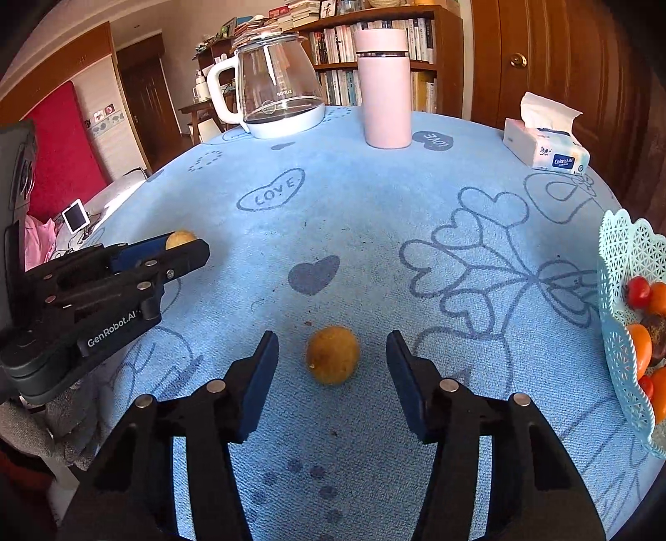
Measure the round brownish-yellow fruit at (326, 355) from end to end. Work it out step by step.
Real span ≈ 2.5 cm
Opposite edges: (306, 355), (359, 355)
Span in the image = 359 − 306 = 53 px
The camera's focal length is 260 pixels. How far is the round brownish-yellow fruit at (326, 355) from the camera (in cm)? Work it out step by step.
Depth = focal length × real span / span in the image = 260 × 2.5 / 53 = 12.3 cm
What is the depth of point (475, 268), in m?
0.159
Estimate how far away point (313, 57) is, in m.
1.055
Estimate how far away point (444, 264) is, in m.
0.165
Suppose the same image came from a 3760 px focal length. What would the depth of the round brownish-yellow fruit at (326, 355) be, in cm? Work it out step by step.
Depth = focal length × real span / span in the image = 3760 × 2.5 / 53 = 177.4 cm
